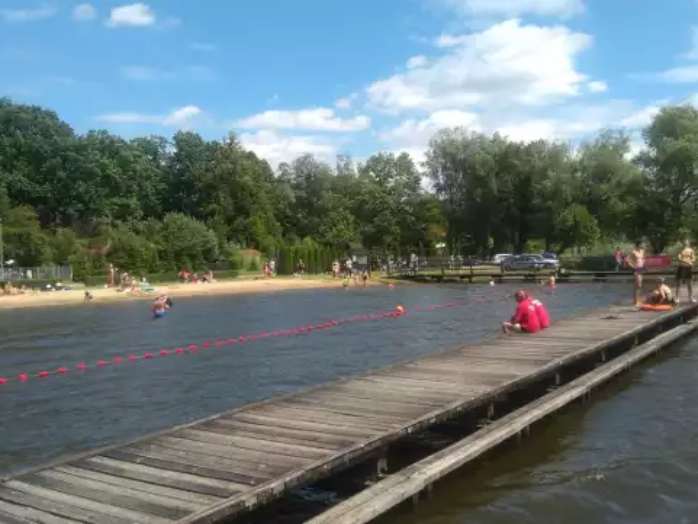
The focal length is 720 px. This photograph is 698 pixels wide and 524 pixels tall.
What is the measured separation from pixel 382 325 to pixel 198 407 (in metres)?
13.9

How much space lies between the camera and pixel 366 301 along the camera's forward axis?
1564 inches

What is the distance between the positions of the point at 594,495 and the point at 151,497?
5.00 meters

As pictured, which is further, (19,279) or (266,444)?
(19,279)

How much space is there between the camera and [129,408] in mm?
13424

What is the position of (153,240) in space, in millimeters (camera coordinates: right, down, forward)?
(-19990, -2217, 72882)

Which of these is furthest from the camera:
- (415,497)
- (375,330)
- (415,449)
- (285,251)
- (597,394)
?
(285,251)

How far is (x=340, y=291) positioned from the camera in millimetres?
51340

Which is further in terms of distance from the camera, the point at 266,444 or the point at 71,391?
the point at 71,391

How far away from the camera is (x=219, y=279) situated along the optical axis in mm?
64521

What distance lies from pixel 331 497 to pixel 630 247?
75714mm

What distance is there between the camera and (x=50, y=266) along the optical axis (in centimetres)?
6211

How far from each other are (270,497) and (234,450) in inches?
54.6

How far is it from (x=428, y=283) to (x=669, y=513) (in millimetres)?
49298

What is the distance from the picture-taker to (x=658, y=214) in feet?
196

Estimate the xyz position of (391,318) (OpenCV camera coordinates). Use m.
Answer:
(1.72, 2.32, 29.35)

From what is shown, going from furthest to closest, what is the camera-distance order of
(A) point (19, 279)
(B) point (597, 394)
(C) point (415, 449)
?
1. (A) point (19, 279)
2. (B) point (597, 394)
3. (C) point (415, 449)

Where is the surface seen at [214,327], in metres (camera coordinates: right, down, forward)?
(-5.24, 2.54, 27.77)

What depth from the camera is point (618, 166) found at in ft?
218

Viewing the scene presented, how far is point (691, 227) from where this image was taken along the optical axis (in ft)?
189

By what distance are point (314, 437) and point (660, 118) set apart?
60059 millimetres

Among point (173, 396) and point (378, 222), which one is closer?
point (173, 396)

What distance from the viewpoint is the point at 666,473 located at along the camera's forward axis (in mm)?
8951
